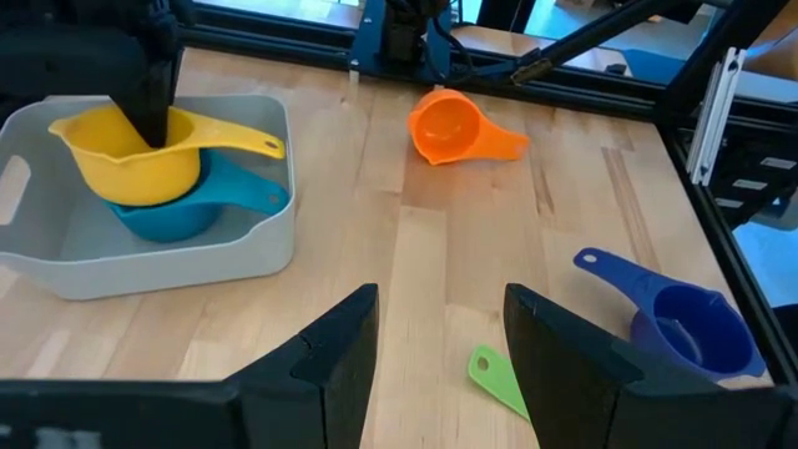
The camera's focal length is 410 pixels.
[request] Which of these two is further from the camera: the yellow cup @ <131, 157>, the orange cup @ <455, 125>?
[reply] The orange cup.
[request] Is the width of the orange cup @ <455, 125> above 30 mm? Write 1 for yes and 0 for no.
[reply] 1
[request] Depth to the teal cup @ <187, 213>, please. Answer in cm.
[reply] 31.6 cm.
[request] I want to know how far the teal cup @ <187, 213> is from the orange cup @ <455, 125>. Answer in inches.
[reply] 10.6 in.
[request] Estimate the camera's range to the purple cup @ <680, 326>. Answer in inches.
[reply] 13.4 in.
